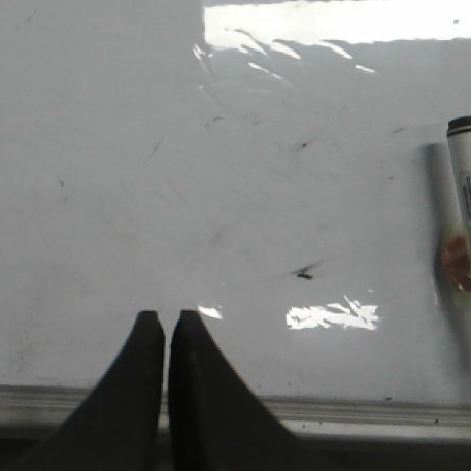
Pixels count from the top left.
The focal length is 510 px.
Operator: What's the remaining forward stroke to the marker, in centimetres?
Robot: 15.5cm
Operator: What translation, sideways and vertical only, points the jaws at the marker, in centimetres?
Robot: right by 15.3cm, up by 0.9cm
